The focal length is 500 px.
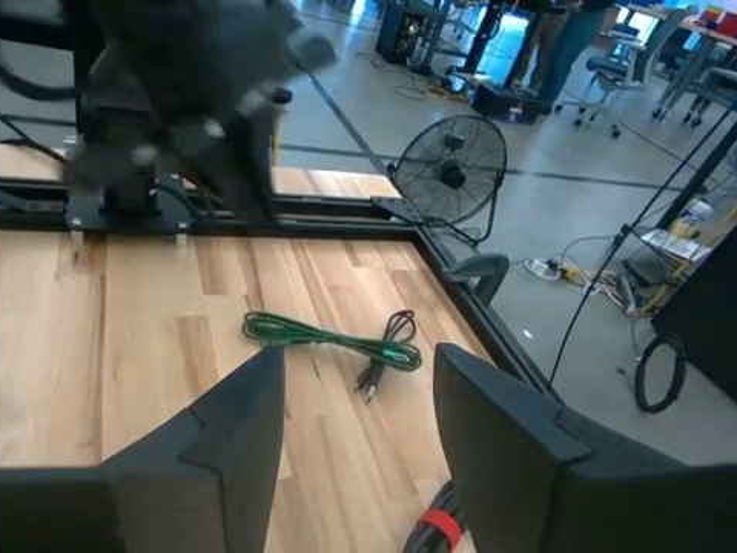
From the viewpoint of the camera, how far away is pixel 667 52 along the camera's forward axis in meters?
5.57

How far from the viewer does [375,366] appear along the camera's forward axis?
470 mm

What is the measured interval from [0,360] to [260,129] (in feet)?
0.92

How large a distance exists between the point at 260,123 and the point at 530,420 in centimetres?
25.9

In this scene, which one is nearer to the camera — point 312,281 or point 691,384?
point 312,281

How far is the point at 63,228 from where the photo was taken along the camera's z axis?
1.609 feet

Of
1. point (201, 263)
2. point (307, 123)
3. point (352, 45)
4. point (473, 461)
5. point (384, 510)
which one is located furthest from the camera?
point (352, 45)

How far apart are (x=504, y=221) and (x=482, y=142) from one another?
67.4 cm

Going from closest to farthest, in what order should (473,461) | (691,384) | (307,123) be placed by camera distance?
(473,461) < (691,384) < (307,123)

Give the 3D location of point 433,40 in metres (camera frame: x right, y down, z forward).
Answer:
(0.625, -2.309, 4.972)

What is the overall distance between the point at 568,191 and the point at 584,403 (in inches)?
82.97

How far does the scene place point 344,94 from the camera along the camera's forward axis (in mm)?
3936

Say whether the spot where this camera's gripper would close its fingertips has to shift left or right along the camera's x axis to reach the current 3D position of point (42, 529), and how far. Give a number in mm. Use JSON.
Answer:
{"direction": "left", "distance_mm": 23}

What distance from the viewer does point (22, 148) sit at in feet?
1.89

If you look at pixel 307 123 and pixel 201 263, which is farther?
pixel 307 123

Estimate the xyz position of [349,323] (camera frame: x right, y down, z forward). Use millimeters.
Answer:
(-22, 49, 526)

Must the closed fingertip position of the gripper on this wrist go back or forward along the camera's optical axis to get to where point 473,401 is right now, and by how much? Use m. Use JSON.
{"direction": "back", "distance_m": 0.023}

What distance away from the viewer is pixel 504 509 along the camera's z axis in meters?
0.08

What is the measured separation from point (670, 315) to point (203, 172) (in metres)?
2.62

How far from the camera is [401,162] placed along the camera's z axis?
7.516 feet

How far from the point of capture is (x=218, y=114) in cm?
27.0

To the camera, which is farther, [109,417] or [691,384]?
[691,384]

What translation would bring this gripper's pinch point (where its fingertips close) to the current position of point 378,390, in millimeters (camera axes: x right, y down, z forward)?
(9, 87, 358)

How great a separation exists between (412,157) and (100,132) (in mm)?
2114

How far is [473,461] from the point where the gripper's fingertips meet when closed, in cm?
3.1

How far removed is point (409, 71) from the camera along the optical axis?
5018 millimetres

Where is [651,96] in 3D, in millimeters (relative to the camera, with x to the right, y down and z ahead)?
(3195, -2050, 5992)
